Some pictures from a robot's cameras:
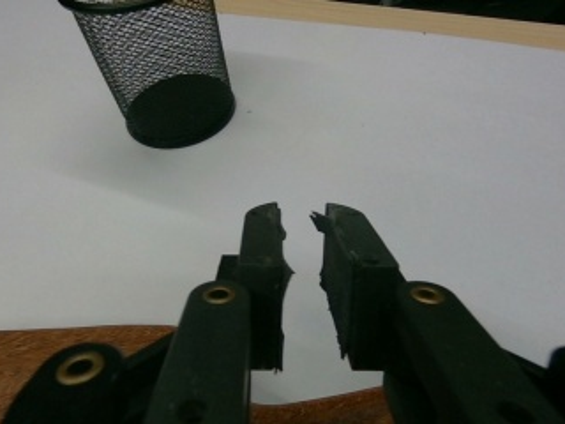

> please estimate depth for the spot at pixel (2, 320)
0.190 m
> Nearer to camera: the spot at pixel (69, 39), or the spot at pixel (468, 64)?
the spot at pixel (468, 64)
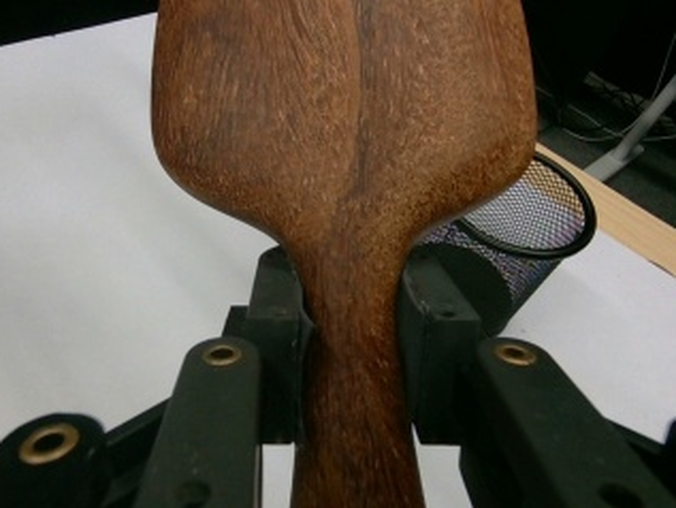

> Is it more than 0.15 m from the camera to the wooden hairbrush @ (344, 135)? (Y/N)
N
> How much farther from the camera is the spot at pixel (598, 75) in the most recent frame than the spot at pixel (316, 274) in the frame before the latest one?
1.637 m
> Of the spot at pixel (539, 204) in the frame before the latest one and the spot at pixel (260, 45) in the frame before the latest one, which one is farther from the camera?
the spot at pixel (260, 45) in the frame before the latest one
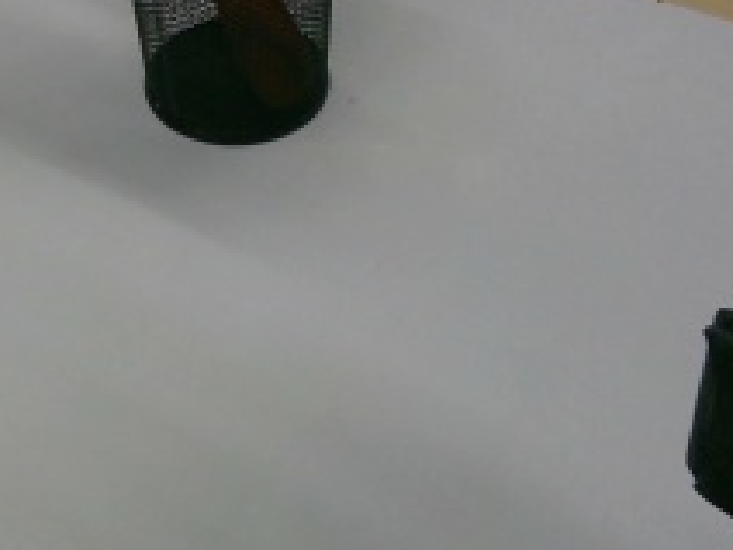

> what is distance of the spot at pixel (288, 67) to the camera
0.294 m
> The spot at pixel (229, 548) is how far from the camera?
0.215 m
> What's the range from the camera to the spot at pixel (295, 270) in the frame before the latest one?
0.089 m
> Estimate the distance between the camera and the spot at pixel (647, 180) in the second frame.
1.604 m
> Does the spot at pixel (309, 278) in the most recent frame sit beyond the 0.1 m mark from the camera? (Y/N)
Y
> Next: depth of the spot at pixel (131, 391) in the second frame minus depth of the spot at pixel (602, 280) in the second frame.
-0.113 m
